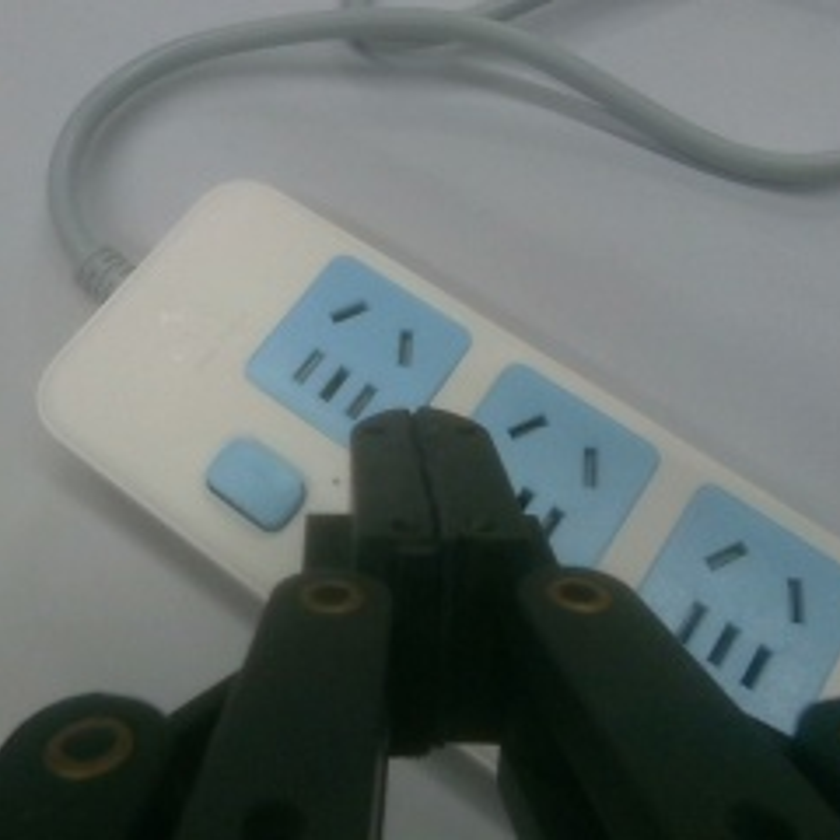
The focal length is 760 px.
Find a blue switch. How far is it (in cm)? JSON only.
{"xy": [253, 481], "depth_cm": 14.3}
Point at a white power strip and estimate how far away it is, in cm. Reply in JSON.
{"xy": [561, 463], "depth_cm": 14.3}
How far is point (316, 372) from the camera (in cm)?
15.1
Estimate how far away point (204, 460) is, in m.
0.14
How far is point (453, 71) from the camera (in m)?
0.21
